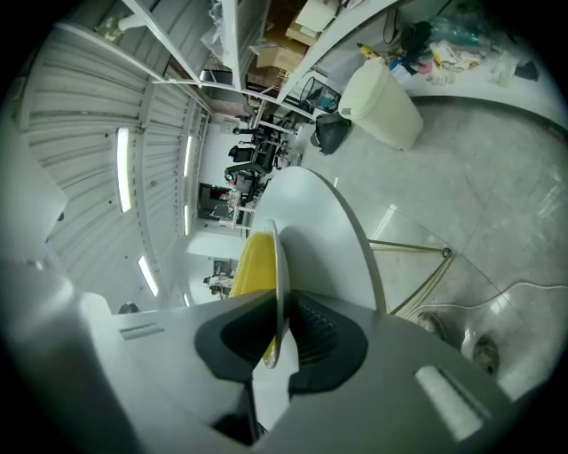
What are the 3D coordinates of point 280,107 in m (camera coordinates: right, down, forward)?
(-0.117, -2.374, 2.191)

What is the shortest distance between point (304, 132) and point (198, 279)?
17.598 feet

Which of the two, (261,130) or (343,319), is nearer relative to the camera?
(343,319)

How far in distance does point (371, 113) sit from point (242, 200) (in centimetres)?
334.3

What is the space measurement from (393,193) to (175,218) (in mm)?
5185

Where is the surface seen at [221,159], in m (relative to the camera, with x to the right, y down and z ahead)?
(-2.292, -2.334, 4.169)

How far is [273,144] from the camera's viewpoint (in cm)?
152.6

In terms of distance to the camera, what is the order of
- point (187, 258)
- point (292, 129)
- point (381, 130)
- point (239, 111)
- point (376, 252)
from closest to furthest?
point (381, 130) → point (376, 252) → point (292, 129) → point (239, 111) → point (187, 258)

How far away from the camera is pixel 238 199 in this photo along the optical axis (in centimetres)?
293.5

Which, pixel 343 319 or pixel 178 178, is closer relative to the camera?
pixel 343 319

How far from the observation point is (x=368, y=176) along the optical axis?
73.4 centimetres

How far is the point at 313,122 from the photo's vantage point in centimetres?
145.4

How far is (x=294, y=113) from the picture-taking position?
2252mm

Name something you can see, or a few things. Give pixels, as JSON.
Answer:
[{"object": "corn", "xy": [252, 262]}, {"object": "table", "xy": [334, 238]}, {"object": "plate", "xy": [280, 285]}]

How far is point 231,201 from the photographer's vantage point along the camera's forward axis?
3.150 metres

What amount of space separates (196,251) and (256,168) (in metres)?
3.860

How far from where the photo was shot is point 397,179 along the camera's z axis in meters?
0.560

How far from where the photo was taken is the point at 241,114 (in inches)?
112.91
